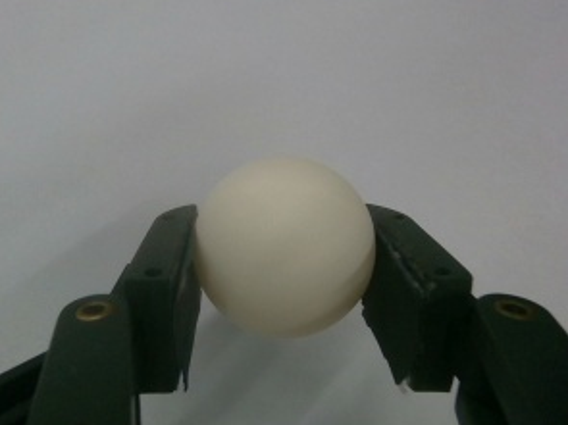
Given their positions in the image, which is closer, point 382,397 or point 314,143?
point 382,397

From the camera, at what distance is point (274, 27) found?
0.722 feet

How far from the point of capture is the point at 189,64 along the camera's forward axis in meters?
0.194

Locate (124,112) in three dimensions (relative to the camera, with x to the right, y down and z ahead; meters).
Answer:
(-0.068, -0.042, 0.171)

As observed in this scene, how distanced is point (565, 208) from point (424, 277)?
14.8cm

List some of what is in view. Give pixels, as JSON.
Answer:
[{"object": "white ball", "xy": [284, 245]}]

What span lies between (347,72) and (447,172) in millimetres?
69

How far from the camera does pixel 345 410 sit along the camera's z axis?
0.127m

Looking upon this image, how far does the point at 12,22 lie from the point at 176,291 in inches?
7.53

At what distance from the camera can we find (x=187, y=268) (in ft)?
0.261

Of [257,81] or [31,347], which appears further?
[257,81]

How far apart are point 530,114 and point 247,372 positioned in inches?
7.40

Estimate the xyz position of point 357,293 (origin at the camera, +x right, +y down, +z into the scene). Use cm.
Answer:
(1.4, 1.6, 8.5)

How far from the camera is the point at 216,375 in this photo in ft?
0.407

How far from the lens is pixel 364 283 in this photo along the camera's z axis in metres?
0.086

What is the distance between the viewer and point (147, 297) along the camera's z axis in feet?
0.225

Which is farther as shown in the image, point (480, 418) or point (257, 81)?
point (257, 81)

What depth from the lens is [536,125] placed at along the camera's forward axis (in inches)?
8.46
